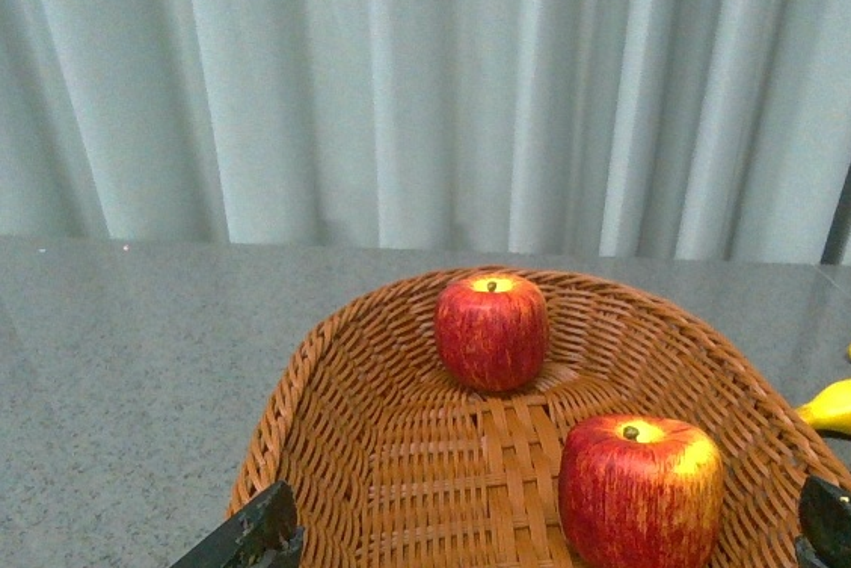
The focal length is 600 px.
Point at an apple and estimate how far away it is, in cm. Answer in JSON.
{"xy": [642, 479], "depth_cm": 22.7}
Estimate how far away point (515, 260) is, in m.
0.651
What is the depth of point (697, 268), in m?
0.637
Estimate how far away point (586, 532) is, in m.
0.242
